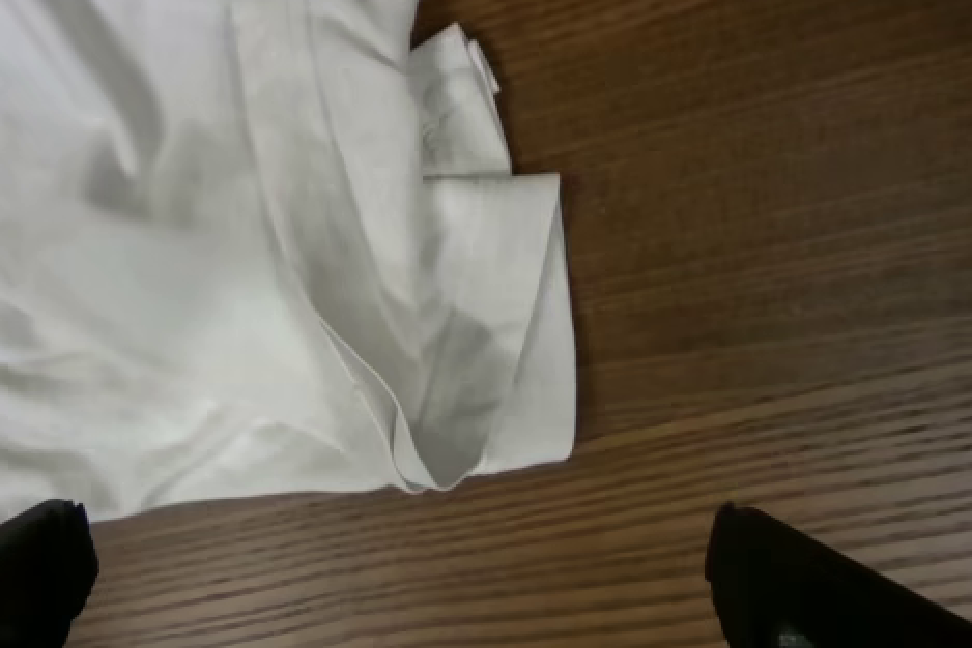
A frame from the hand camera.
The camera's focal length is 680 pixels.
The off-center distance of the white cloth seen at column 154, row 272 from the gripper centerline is 8.8 cm left.
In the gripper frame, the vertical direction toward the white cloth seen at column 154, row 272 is down.
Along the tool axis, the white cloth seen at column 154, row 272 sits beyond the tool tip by 14.6 cm.
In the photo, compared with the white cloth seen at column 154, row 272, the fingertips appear lower.
